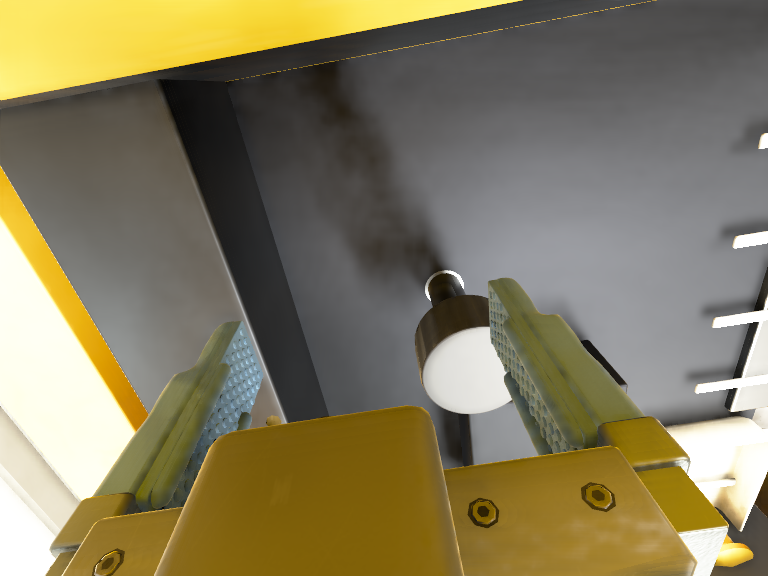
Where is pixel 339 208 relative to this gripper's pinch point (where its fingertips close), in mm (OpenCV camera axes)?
(-21, -64, 78)

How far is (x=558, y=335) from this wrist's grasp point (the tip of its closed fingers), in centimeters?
7.2

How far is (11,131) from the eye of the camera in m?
0.142

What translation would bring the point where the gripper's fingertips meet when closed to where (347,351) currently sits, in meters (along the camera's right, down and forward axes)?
(-0.021, 0.029, 0.125)

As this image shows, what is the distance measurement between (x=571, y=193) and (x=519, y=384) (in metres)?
0.156

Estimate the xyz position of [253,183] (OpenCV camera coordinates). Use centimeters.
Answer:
(-7.3, -5.8, 21.9)

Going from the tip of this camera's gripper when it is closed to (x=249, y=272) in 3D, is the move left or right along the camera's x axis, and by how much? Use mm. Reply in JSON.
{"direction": "left", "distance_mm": 60}

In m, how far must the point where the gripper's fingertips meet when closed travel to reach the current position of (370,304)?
0.109

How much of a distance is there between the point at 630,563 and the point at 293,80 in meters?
0.224

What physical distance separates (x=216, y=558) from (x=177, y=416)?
79mm

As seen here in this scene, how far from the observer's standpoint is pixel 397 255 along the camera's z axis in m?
0.250

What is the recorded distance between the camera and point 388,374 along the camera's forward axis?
29.4 cm

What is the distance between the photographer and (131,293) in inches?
6.80

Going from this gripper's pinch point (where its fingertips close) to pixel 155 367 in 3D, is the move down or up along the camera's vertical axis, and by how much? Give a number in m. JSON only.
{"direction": "down", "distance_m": 0.022}

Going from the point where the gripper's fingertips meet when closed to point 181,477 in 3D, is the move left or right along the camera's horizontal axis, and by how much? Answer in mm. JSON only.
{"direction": "left", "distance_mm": 45}

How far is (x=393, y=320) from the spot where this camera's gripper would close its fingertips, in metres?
0.116

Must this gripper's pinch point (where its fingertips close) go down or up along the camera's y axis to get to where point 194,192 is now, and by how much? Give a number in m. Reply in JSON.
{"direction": "up", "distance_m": 0.054}

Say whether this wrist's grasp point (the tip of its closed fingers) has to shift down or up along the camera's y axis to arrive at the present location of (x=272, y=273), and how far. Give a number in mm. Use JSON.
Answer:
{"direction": "up", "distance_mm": 25}

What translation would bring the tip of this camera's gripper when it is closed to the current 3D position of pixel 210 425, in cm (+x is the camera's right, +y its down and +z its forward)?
(-4.6, 2.4, -4.0)

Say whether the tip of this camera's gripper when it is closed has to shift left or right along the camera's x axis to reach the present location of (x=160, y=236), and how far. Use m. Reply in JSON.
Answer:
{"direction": "left", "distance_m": 0.086}
